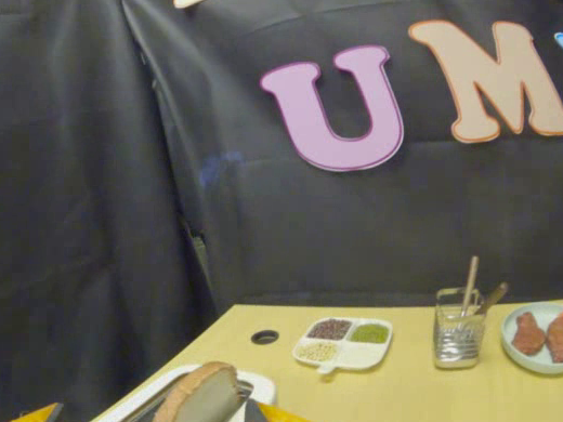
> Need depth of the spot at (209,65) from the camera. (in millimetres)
924
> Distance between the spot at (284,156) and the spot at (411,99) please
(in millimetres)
371
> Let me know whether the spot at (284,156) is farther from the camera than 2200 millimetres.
no
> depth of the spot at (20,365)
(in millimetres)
487
